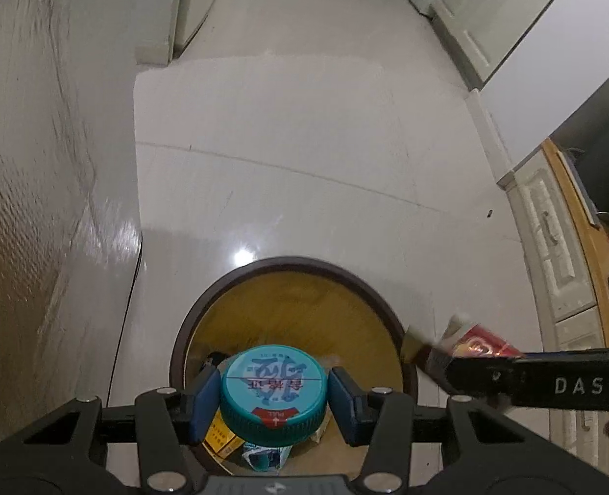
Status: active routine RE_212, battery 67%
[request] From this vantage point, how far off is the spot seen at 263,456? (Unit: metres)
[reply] 0.414 m
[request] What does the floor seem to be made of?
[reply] It seems to be made of glossy, pale tiles.
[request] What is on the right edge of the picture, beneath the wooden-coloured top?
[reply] Pale cabinet drawers or doors
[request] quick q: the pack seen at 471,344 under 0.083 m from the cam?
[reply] no
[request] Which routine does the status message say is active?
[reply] RE_212
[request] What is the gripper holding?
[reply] A round teal lid with writing on it
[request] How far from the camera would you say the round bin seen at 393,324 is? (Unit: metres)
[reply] 0.386 m
